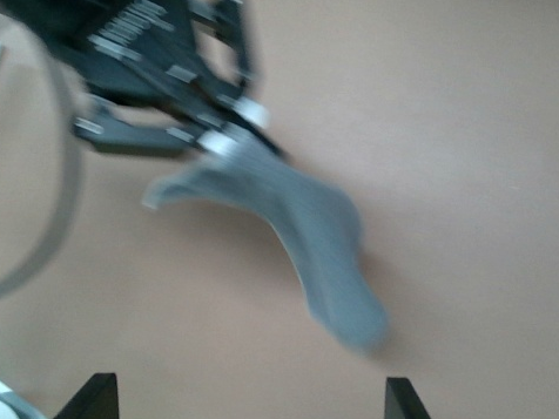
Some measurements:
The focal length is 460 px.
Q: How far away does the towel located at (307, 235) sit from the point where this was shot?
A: About 37.3 centimetres
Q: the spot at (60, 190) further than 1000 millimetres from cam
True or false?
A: False
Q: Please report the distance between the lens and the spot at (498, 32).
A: About 55.4 centimetres
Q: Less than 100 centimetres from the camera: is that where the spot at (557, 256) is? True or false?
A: True
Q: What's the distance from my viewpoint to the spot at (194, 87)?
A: About 27.1 centimetres
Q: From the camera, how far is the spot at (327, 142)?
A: About 60.9 centimetres
